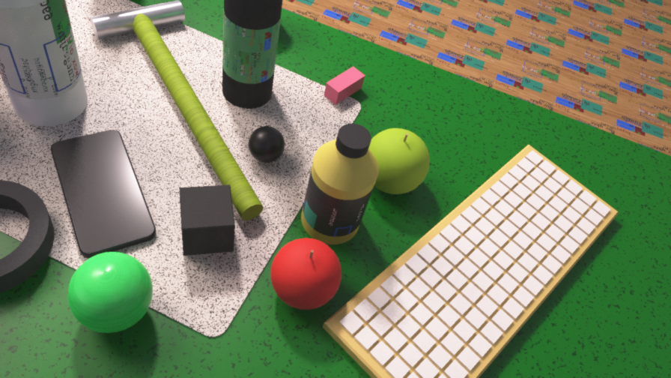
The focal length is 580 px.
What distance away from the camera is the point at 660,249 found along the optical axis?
0.667 meters

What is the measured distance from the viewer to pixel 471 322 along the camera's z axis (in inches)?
21.63

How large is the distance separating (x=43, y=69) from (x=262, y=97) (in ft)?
0.754

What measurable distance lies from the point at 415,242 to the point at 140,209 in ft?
0.925

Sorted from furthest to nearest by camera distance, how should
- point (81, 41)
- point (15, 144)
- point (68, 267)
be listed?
point (81, 41) → point (15, 144) → point (68, 267)

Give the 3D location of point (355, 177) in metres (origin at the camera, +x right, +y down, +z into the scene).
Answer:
(0.018, -0.010, 0.520)

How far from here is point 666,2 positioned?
2.337m

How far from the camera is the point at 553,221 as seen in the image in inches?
25.42

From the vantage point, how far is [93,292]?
1.492 feet

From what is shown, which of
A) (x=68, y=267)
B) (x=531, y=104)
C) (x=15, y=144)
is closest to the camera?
(x=68, y=267)

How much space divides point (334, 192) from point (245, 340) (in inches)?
6.08

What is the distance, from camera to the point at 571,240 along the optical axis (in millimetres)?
630

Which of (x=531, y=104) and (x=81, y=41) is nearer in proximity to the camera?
(x=81, y=41)

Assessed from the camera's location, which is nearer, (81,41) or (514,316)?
(514,316)

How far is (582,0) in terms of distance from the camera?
2238mm

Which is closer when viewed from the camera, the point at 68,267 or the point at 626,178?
the point at 68,267

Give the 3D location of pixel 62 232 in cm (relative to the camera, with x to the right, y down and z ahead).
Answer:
(-25.9, 4.1, 55.0)

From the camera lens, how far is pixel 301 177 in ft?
2.094

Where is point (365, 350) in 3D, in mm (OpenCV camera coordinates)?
(27, 144, 517)

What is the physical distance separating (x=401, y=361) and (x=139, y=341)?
0.751 ft

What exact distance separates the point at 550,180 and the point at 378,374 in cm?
32.5

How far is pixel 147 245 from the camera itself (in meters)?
0.556

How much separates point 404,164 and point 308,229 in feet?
0.391
